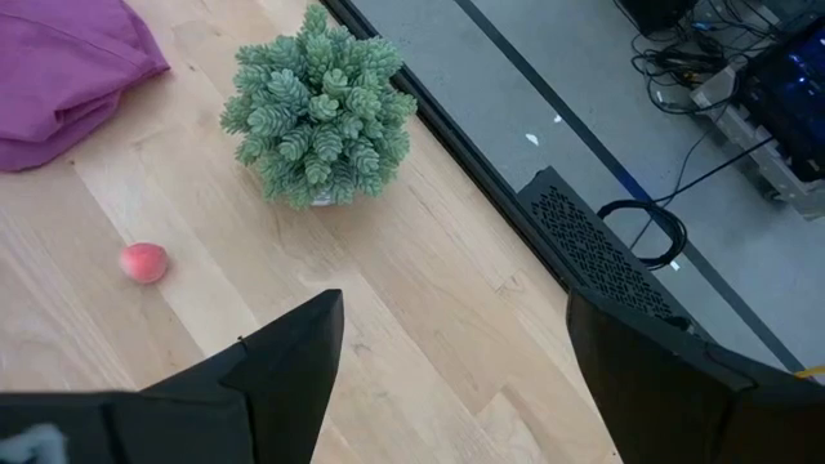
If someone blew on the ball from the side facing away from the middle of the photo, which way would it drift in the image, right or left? right
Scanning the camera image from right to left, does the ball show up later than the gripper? yes
